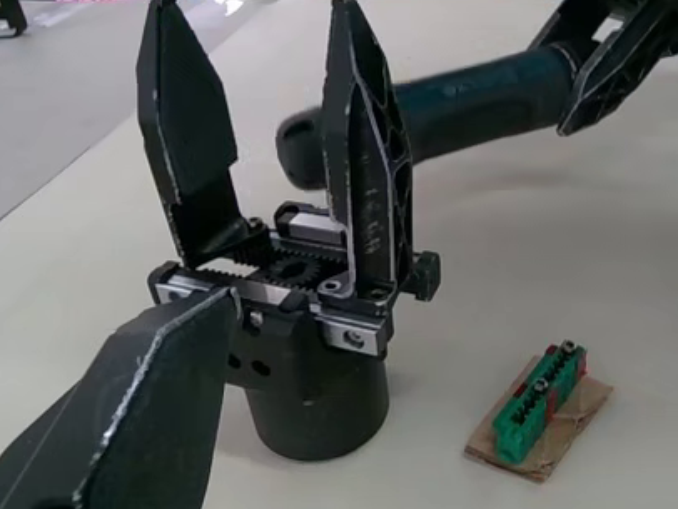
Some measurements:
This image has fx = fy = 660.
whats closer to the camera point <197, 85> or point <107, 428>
point <107, 428>
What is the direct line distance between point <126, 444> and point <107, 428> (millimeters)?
approximately 3 mm
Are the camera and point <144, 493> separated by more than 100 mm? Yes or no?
no
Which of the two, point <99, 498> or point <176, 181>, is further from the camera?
point <176, 181>
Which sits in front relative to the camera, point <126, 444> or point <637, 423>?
point <126, 444>
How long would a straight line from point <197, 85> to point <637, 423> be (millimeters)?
approximately 172 mm
